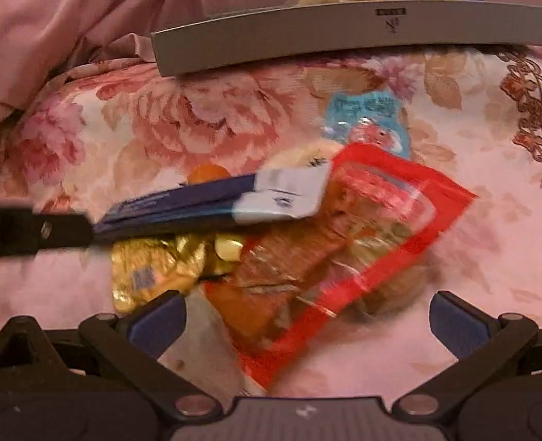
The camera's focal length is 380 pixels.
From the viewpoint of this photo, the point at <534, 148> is 9.5 inches away.
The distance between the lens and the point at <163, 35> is 9.9 inches.
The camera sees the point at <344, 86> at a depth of 10.5 inches.
